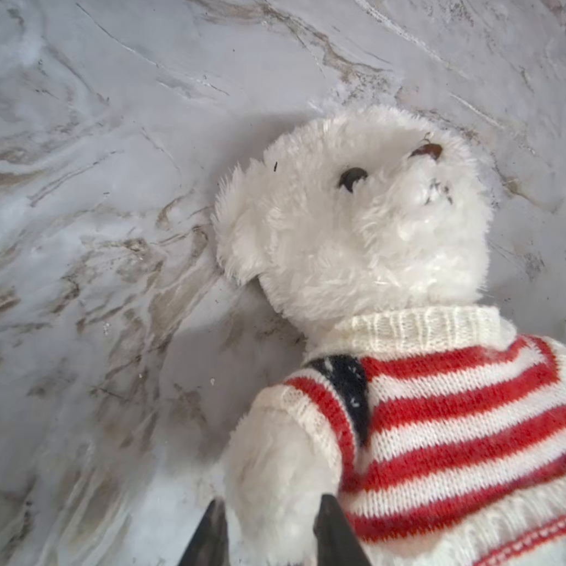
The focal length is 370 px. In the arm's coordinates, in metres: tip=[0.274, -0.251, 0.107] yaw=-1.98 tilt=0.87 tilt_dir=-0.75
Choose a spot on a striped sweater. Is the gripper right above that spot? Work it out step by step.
Striped sweater: at (445, 425)
Spot straight below the gripper: (238, 511)
Error right in the picture ≈ 0.074 m
Error up in the picture ≈ 0.025 m
Picture right, in the arm's axes = (cos(yaw), sin(yaw)) = (cos(-1.98), sin(-1.98)) = (-0.398, -0.917)
Picture up, in the arm's axes = (-sin(yaw), cos(yaw)) = (0.917, -0.398)
Move = error right × picture right + error up × picture up = 0.074 × (-0.398, -0.917) + 0.025 × (0.917, -0.398) = (-0.007, -0.078) m
Goal = tip + move = (0.274, -0.251) + (-0.007, -0.078) = (0.267, -0.329) m
Distance to move = √((-0.007)² + (-0.078)²) = 0.078 m
Lined up (within 0.02 m)? 0.078 ≥ 0.02, so no
